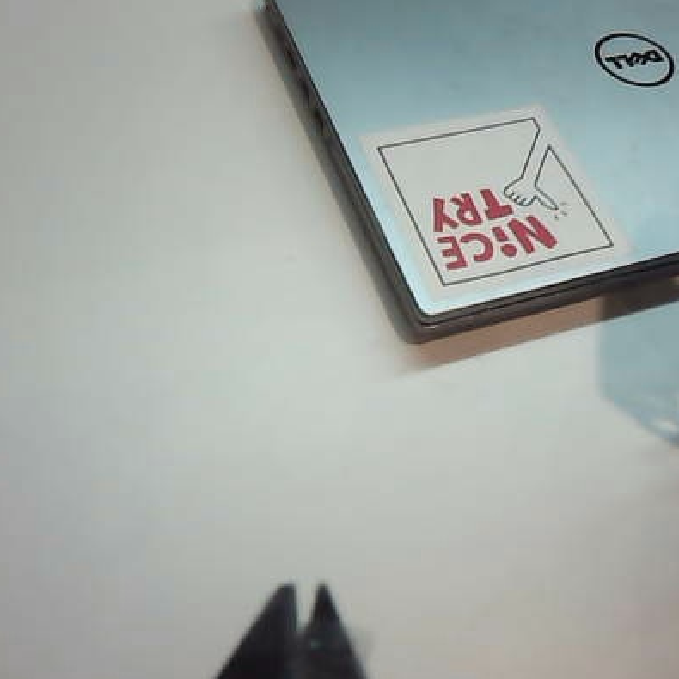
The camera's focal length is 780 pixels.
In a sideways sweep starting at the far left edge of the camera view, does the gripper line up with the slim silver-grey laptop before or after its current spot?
After
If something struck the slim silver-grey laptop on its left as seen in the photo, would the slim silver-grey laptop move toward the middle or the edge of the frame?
The edge
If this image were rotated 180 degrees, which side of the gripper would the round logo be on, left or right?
Left
